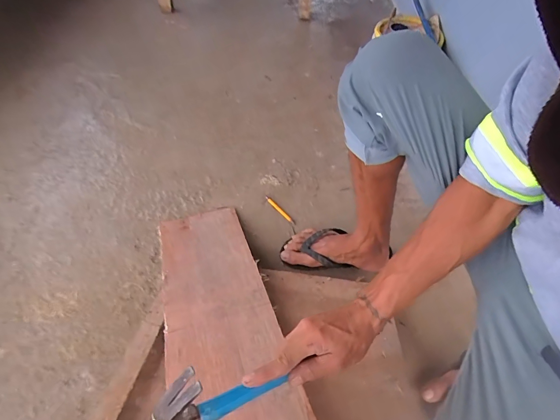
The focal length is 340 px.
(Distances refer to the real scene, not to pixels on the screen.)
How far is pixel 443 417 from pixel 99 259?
2.294 ft

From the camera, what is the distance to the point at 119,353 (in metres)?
0.635

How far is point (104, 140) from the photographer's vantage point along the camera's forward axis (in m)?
0.949

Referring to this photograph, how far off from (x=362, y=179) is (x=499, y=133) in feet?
0.813

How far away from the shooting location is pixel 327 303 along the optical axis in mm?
649

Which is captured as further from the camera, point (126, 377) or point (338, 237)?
point (338, 237)

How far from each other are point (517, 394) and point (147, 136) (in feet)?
3.150

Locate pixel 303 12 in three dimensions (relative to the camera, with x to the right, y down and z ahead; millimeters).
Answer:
(96, -818, 1405)

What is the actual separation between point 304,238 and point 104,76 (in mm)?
859

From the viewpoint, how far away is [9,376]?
0.606m

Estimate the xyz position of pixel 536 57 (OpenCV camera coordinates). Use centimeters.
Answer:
(24.3, -14.4, 32.3)

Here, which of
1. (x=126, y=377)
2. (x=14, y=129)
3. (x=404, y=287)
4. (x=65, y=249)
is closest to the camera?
(x=404, y=287)

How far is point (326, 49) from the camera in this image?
1.278m

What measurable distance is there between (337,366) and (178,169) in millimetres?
670

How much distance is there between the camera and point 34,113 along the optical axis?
0.957 m

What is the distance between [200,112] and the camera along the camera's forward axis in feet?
3.403

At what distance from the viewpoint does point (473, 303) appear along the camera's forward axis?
0.766 meters

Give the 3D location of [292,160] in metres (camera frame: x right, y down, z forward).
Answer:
(0.035, -0.140, 0.952)

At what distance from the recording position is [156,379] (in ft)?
1.746

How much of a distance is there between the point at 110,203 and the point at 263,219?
37.2 cm

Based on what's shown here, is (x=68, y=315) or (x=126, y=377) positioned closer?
(x=126, y=377)

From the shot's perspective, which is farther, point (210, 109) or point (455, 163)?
point (210, 109)

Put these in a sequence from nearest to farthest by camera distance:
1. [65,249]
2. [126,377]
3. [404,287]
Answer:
[404,287], [126,377], [65,249]
